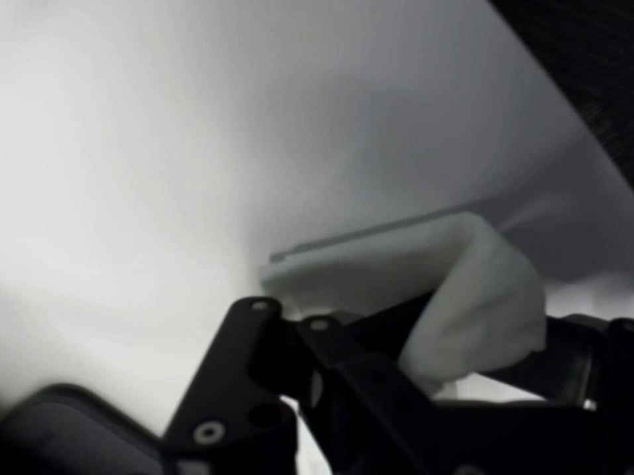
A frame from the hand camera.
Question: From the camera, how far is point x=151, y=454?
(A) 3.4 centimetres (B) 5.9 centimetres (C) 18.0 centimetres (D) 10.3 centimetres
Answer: C

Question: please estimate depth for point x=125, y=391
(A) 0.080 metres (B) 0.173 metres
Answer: B

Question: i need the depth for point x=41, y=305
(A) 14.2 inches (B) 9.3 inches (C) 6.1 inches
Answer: C

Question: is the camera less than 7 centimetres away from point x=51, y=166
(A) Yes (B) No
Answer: B

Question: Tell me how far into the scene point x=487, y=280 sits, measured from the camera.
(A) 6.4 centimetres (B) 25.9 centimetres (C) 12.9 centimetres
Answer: C

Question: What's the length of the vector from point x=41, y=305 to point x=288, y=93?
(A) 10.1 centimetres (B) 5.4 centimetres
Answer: A

